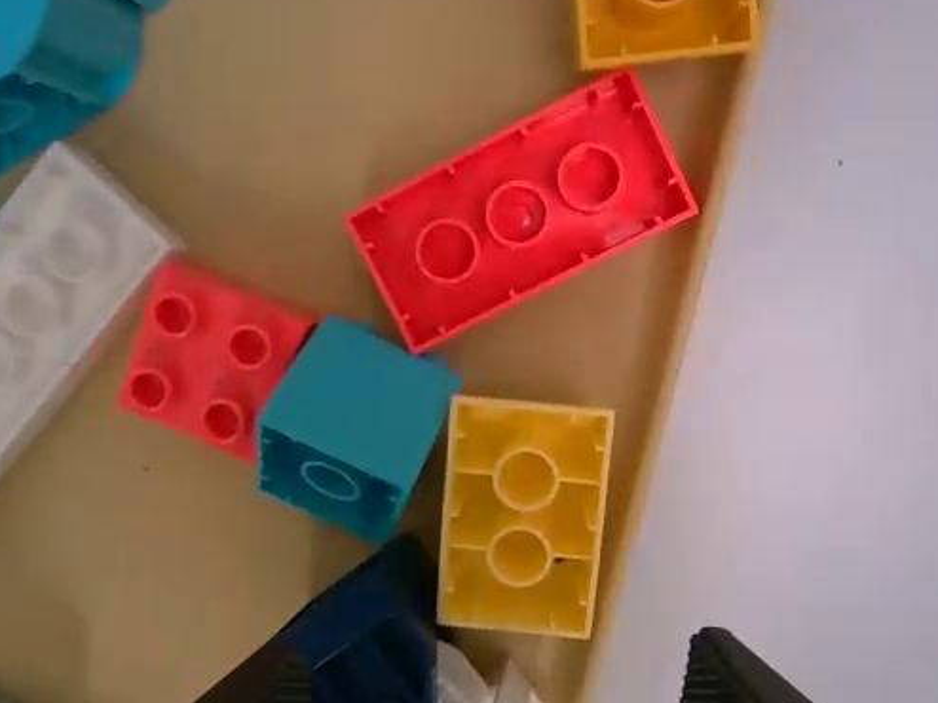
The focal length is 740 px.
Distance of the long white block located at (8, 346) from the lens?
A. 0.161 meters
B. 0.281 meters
A
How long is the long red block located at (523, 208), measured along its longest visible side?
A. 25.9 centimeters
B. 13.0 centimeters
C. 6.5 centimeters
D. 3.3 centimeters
C
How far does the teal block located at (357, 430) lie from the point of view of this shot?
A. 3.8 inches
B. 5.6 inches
B
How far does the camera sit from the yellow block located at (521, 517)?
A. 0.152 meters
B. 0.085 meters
A
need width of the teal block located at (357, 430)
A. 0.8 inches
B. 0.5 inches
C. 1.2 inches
C
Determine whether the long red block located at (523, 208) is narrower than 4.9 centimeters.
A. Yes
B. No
A
